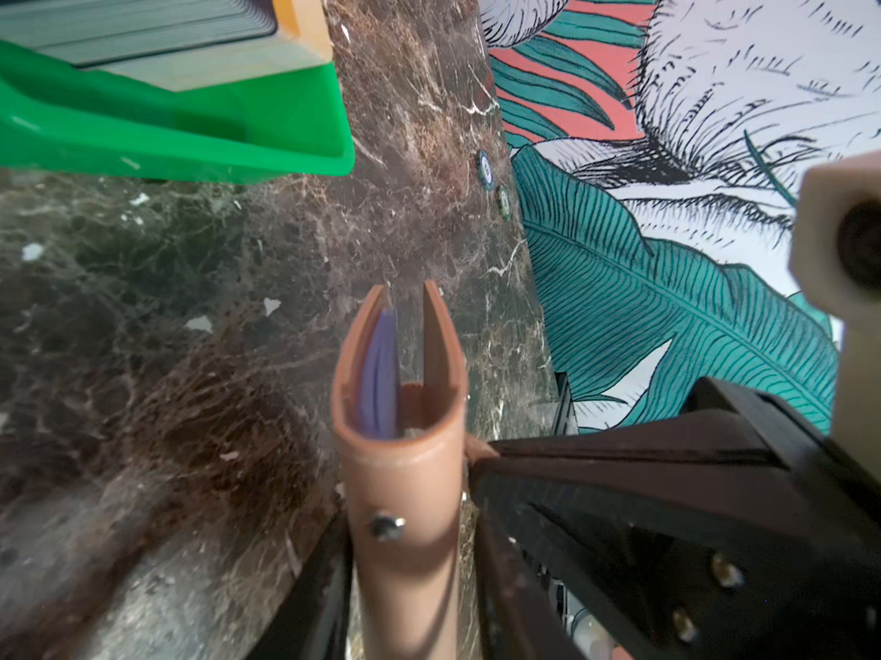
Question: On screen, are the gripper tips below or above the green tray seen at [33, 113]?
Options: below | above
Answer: below

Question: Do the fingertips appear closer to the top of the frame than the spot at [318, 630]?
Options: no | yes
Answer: yes

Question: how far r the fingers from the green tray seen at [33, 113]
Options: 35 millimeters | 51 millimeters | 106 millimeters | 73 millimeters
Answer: 106 millimeters

